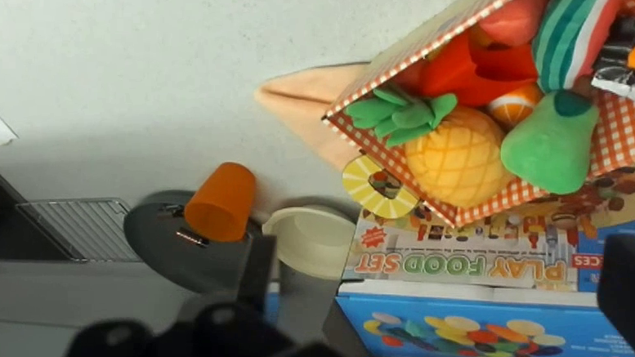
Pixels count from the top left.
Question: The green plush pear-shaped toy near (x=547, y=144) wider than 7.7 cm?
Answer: No

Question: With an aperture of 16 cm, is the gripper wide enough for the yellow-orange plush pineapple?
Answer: Yes

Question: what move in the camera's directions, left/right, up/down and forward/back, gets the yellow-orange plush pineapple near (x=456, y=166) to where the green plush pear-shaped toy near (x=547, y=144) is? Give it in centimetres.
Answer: Right: 6.1 cm, up: 1.6 cm and back: 4.1 cm

